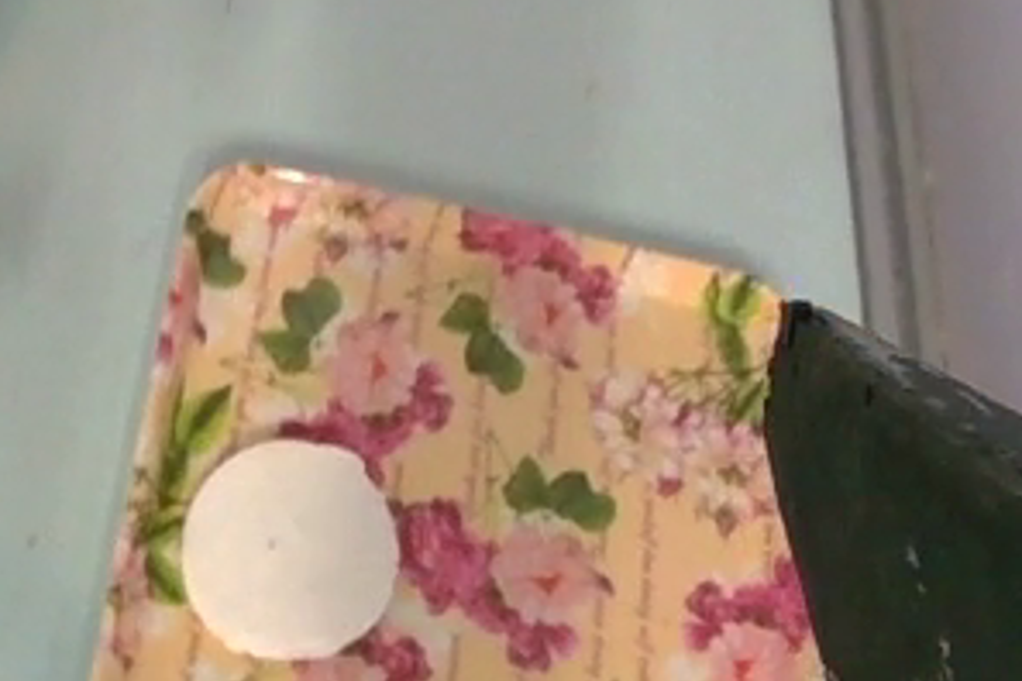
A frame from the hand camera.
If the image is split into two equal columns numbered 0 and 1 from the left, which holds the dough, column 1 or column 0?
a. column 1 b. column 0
b.
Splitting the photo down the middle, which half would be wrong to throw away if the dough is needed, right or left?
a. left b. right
a.
